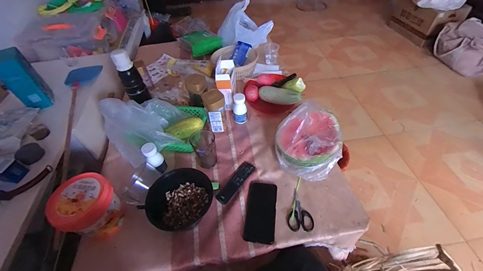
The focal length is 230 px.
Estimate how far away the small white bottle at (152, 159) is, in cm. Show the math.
Edges: (144, 143), (164, 172)
Real size across the view ≈ 10.3 cm
Size in the image = sqrt((164 - 144)^2 + (172 - 143)^2) = 35 px
Distance from the camera = focal length * real size / size in the image = 230 * 10.3 / 35 = 67.7 cm
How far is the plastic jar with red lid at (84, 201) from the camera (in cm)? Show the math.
Edges: (45, 210), (123, 210)
Real size across the view ≈ 19.7 cm
Size in the image = 123 - 45 = 78 px
Distance from the camera = focal length * real size / size in the image = 230 * 19.7 / 78 = 58.1 cm
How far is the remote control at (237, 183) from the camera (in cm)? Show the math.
Edges: (250, 163), (219, 201)
Real size across the view ≈ 14.6 cm
Size in the image = sqrt((250 - 219)^2 + (201 - 163)^2) = 49 px
Distance from the camera = focal length * real size / size in the image = 230 * 14.6 / 49 = 68.5 cm
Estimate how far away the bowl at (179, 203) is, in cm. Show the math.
Edges: (201, 171), (157, 228)
Real size across the view ≈ 19.2 cm
Size in the image = sqrt((201 - 157)^2 + (228 - 171)^2) = 72 px
Distance from the camera = focal length * real size / size in the image = 230 * 19.2 / 72 = 61.3 cm
